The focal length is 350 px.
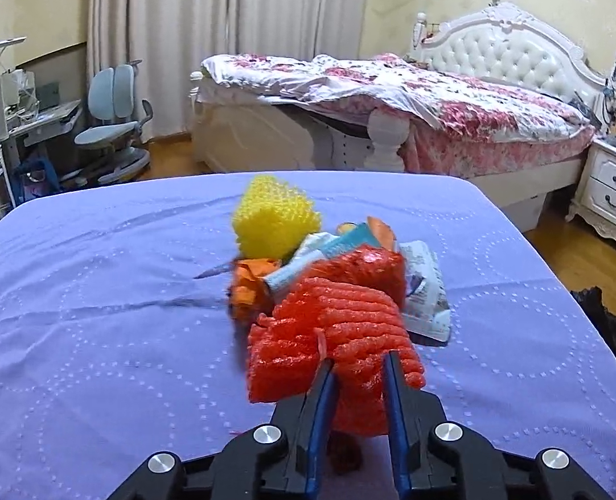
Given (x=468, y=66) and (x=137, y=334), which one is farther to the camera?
(x=468, y=66)

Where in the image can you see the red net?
(337, 330)

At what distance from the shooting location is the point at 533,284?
26.6 cm

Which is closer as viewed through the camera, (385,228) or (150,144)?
(385,228)

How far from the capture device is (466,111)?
2.773ft

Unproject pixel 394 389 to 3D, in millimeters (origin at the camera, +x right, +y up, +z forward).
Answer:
(24, -39, 91)

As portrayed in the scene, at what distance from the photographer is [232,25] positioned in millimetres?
2403

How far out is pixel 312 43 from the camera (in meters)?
2.817

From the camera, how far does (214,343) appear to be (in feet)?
0.729

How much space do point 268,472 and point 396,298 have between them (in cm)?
15.8

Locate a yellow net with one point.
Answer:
(274,217)

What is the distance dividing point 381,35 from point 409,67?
1.287m

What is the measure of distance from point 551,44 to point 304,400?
8.857 feet

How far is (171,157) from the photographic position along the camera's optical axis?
2.416 m

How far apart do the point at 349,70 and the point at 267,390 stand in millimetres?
1261

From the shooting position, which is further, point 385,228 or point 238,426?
point 385,228

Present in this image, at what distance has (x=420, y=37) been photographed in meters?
2.639

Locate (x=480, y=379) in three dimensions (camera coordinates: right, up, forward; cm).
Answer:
(10.7, -8.1, 18.8)

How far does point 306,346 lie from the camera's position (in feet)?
0.397
